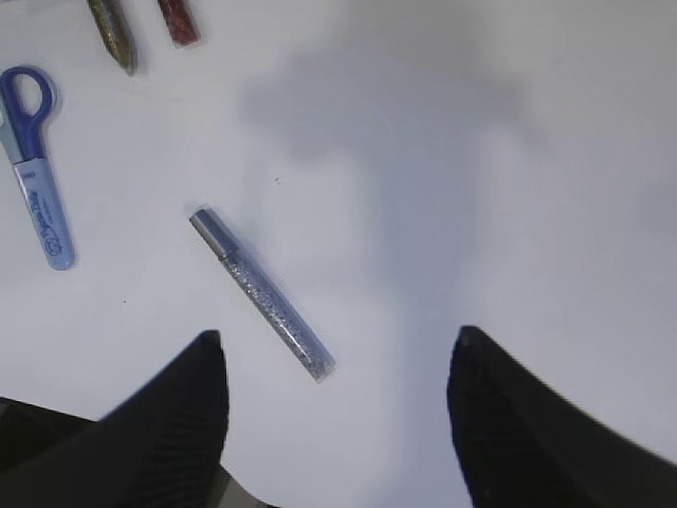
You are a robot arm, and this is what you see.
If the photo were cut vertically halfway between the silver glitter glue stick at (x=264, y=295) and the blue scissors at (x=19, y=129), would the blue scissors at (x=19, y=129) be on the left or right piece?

left

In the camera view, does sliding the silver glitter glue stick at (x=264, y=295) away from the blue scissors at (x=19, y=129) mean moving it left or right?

right

